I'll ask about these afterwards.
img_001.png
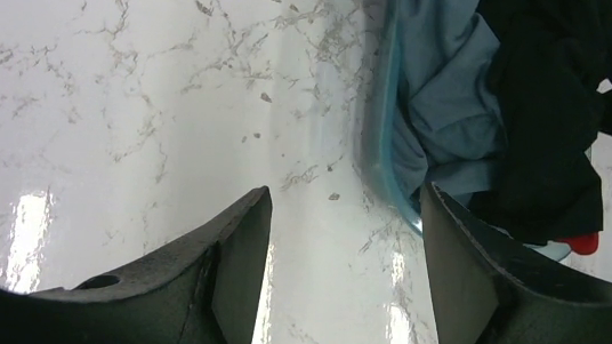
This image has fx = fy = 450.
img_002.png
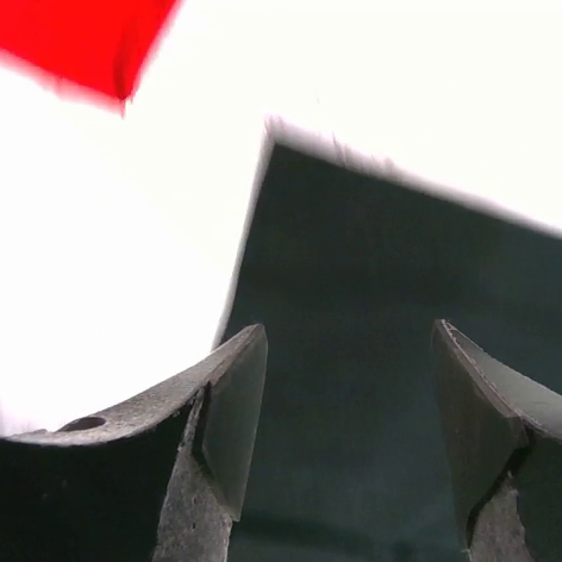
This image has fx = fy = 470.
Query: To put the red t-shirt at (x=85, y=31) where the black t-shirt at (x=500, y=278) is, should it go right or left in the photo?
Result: Right.
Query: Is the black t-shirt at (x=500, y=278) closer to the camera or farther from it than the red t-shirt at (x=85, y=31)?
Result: Farther.
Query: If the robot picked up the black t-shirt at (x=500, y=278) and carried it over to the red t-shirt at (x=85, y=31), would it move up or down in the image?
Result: Up.
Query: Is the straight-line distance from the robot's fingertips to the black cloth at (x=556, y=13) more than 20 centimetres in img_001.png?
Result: Yes.
